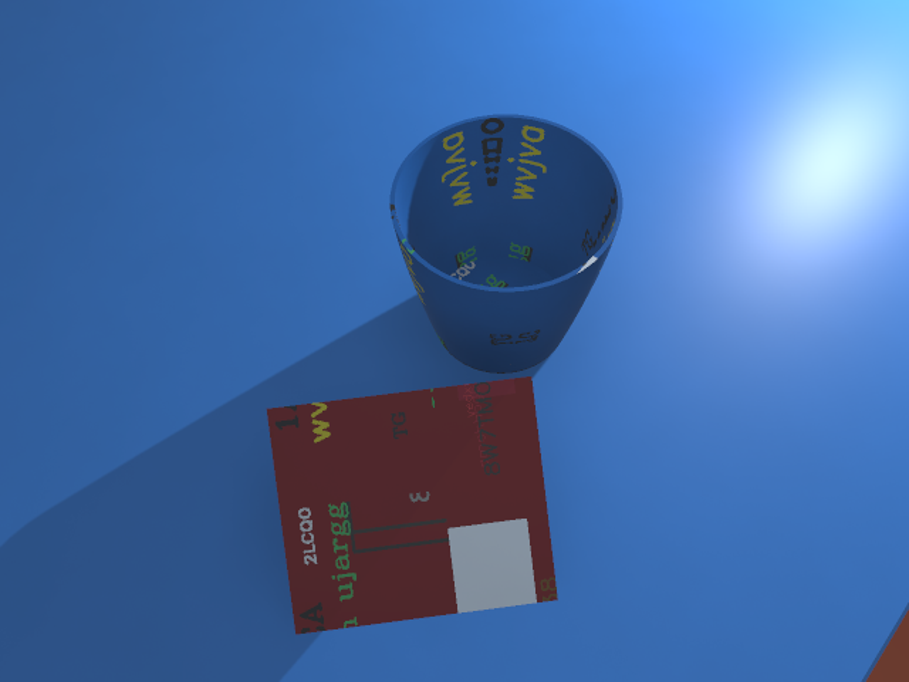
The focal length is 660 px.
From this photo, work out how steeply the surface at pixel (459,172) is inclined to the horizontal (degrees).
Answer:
about 84 degrees
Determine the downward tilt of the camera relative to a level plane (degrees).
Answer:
about 60 degrees
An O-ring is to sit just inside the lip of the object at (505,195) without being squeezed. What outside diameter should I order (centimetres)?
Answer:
about 9.4 cm
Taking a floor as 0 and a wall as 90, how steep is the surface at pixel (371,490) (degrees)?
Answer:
about 31 degrees
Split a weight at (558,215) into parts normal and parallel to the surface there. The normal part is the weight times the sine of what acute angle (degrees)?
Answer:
about 8 degrees
